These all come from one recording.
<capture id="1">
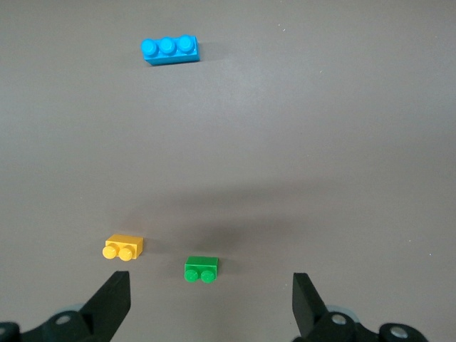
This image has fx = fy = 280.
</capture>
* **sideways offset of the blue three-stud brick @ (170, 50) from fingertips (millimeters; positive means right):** -92
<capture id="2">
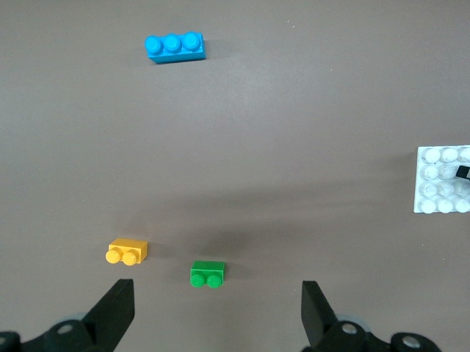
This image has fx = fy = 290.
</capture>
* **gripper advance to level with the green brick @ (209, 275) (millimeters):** 361
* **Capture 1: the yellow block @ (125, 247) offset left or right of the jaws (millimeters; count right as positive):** -192
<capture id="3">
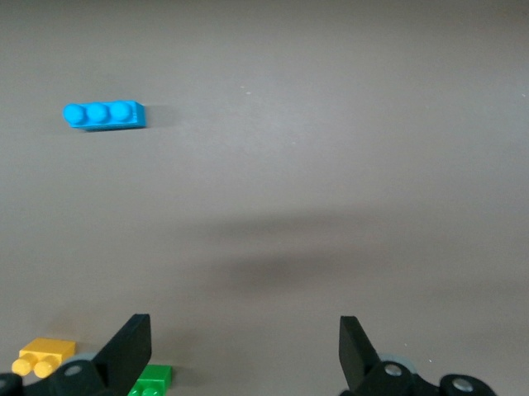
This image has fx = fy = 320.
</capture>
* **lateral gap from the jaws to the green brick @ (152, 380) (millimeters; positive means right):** -170
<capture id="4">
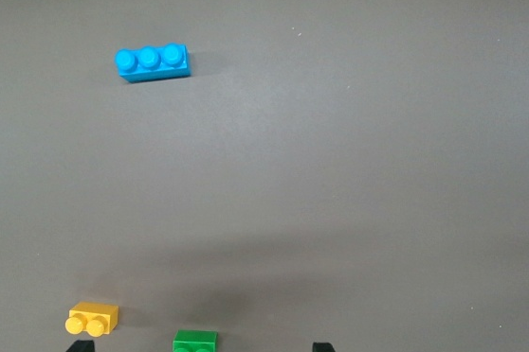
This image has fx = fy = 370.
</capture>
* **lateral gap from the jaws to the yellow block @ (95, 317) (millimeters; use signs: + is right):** -187
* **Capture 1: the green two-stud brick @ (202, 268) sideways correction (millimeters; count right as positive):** -44
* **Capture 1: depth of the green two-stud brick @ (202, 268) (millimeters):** 538
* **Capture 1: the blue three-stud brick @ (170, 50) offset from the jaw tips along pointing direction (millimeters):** 326
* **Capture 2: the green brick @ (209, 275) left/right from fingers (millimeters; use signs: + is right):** -43
